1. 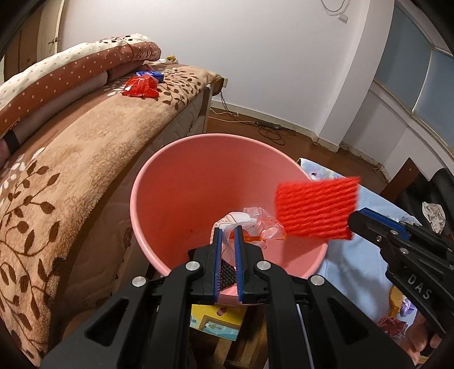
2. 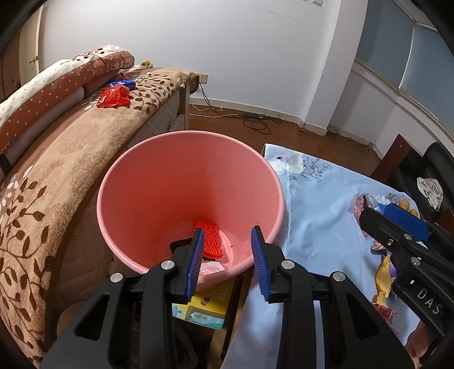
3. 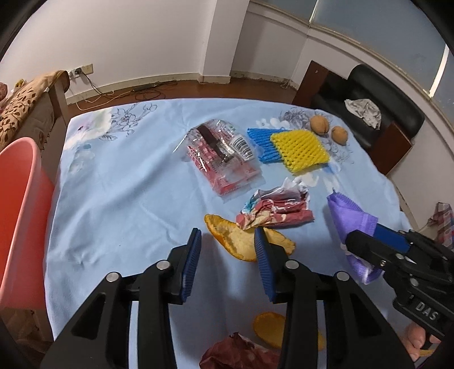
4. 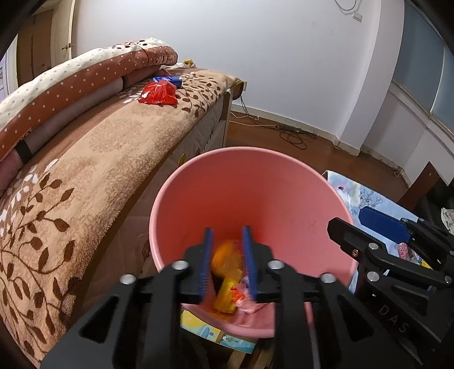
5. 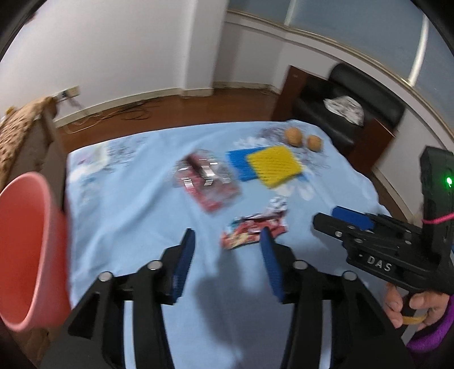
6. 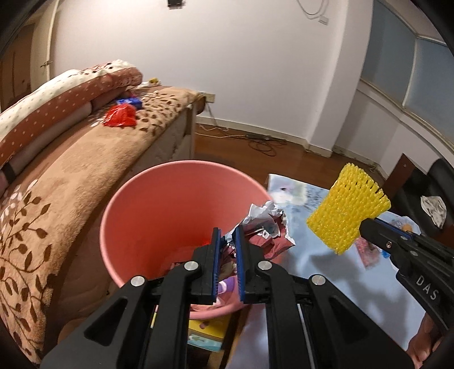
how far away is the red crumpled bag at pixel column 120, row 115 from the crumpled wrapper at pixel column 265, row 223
About 17.6 inches
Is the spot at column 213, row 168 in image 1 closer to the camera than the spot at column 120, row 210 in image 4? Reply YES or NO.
NO
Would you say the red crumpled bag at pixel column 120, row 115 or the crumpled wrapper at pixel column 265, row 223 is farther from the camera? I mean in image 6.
The red crumpled bag
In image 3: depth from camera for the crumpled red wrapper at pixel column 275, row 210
About 5.5 inches
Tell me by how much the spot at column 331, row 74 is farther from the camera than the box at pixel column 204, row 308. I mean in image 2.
About 32.2 inches
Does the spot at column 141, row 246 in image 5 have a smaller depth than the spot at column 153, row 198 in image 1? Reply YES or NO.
YES
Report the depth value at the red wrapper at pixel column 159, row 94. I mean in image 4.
About 13.7 inches
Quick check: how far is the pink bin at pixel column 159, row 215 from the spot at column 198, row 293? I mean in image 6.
About 9.5 inches
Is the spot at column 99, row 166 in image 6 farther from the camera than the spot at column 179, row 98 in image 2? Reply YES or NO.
NO
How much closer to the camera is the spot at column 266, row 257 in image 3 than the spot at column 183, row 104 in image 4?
11.6 inches
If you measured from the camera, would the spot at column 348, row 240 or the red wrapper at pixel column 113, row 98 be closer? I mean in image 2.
The spot at column 348, row 240
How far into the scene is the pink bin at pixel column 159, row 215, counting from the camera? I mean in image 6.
About 11.1 inches
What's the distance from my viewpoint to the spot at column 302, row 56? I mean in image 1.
About 43.2 inches
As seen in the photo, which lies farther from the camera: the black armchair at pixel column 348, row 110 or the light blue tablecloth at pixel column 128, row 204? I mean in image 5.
The black armchair
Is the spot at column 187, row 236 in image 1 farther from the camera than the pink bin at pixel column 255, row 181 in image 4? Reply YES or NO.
YES
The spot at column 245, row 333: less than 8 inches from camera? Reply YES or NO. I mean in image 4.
YES
